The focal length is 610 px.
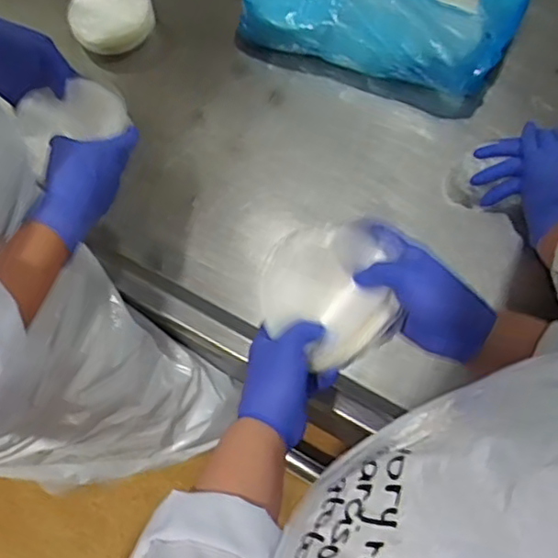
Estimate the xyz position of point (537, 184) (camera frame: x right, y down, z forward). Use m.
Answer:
(0.317, -0.118, 0.795)

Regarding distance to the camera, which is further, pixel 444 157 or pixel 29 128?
pixel 444 157

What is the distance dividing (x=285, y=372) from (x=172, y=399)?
24.5 centimetres

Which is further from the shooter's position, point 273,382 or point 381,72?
point 381,72

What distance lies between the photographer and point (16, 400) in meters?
0.587

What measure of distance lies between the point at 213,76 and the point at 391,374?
20.04 inches

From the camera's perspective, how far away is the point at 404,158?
840 mm

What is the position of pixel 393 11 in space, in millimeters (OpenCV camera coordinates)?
(152, -363, 847)

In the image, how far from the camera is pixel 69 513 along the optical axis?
132.6 centimetres

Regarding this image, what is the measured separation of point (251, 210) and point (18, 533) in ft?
3.312

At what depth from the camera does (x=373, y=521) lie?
245 millimetres

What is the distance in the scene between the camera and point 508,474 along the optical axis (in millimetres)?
193

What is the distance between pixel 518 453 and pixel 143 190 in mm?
670

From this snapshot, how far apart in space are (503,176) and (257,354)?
1.453 ft

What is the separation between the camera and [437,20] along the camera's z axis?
0.827 metres

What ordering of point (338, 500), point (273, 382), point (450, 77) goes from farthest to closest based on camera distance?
point (450, 77)
point (273, 382)
point (338, 500)

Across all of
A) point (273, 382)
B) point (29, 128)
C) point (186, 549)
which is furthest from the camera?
point (29, 128)

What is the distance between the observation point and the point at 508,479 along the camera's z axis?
0.192 meters

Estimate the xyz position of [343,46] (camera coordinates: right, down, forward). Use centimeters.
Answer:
(8.8, -32.8, 87.2)

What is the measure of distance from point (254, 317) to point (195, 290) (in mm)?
82

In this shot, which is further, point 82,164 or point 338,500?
point 82,164

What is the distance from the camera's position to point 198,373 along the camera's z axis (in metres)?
0.750

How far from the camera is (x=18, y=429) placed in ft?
1.977
